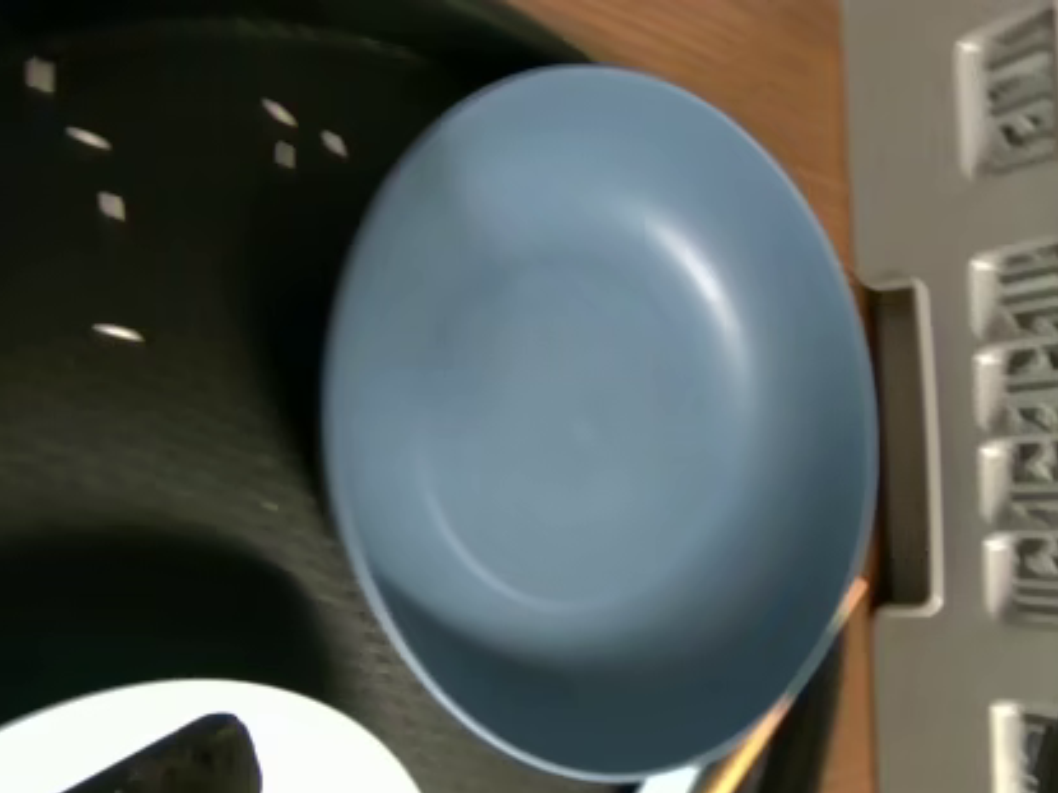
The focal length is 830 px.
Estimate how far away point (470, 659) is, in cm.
23.4
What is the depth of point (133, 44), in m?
0.194
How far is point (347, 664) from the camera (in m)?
0.224
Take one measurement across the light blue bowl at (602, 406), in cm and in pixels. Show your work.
True size: about 19.5 cm
Opposite edges: (600, 70), (600, 778)
Size in the image = 778 - 70 = 708 px
